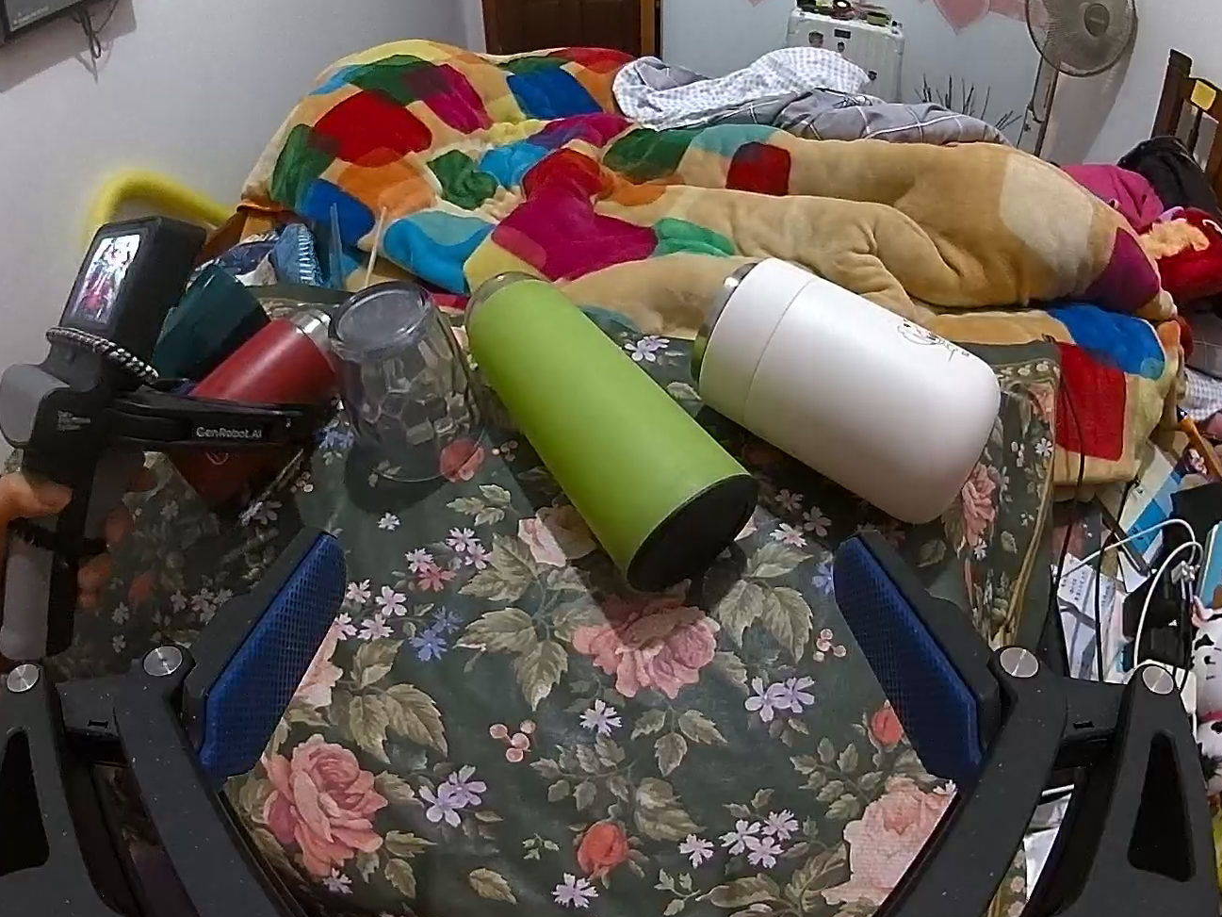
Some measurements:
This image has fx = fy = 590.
At which pixel can you see a patchwork blanket, and how far away, in centimeters?
(602, 186), 67.5 centimetres
Point to a white bottle.
(846, 383)
For my lab report, what is the width of the green bottle? (in centimeters)
I'd say 6.1 centimetres.
Find the red cup and give the pixel.
(262, 365)
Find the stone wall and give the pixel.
I can't find the stone wall in this picture.
